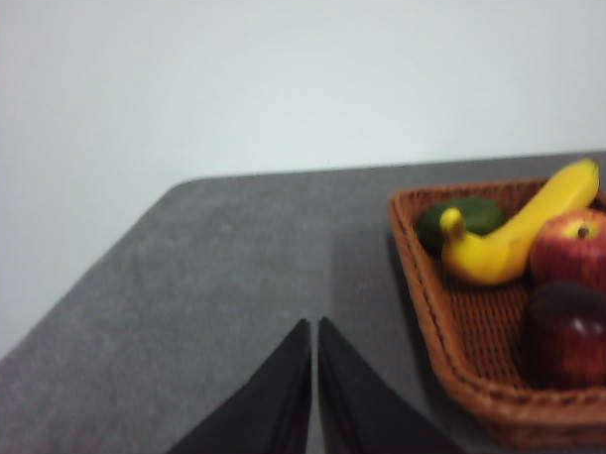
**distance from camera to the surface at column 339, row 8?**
64.1 centimetres

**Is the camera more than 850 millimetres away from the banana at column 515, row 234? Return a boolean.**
false

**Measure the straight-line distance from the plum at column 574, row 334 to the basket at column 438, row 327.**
7.2 centimetres

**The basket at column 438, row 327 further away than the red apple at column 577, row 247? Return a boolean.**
false

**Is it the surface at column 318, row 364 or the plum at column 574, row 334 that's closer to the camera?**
the surface at column 318, row 364

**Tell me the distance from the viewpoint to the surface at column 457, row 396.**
22.0 centimetres

